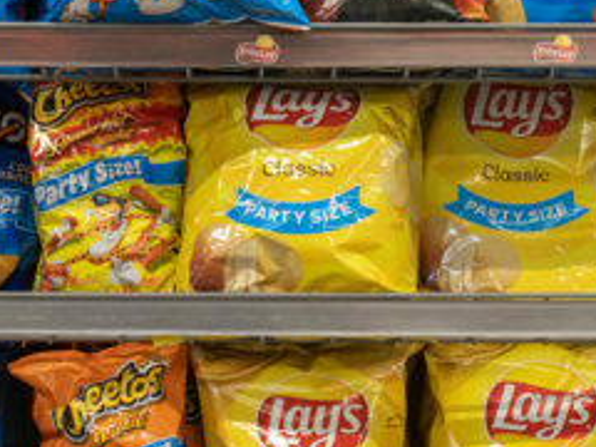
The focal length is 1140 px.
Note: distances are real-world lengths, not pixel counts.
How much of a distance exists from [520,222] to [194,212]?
0.50m

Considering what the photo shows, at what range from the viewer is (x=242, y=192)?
1652 mm

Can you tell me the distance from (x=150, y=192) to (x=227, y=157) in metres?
0.14

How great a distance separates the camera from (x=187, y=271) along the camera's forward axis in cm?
166

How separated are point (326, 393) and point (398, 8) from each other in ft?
1.87

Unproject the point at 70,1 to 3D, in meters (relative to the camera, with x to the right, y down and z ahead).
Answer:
(-0.31, -0.31, 1.57)

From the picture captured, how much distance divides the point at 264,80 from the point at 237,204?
19cm

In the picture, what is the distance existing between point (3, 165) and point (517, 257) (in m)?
0.82

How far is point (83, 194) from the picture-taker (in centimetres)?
171

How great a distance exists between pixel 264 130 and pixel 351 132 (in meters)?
0.13

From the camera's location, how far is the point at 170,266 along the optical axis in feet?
5.63

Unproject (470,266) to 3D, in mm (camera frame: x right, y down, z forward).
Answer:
(263, 67, 1776)

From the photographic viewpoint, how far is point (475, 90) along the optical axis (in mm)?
1828

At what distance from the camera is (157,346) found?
1.72 meters

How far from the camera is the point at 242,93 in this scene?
5.63 feet

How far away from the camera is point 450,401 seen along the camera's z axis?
1.75m

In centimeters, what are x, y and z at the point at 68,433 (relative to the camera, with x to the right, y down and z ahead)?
(-35, 32, 170)

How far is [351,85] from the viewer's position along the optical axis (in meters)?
1.73
